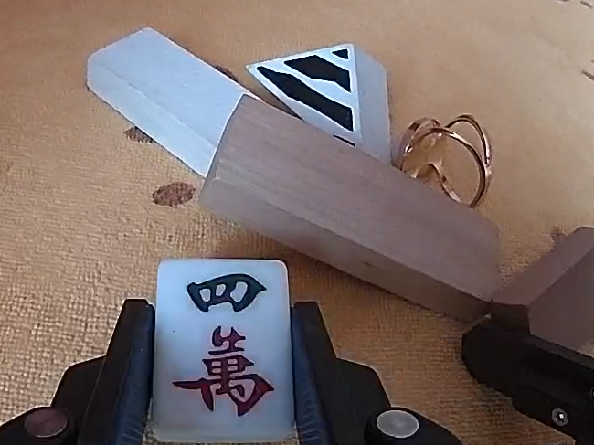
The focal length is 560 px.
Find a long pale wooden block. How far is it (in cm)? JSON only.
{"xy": [284, 179], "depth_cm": 14.0}
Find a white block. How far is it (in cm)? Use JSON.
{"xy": [223, 315], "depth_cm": 11.5}
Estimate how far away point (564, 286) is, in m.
0.131
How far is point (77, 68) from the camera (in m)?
0.205
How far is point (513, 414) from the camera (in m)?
0.130
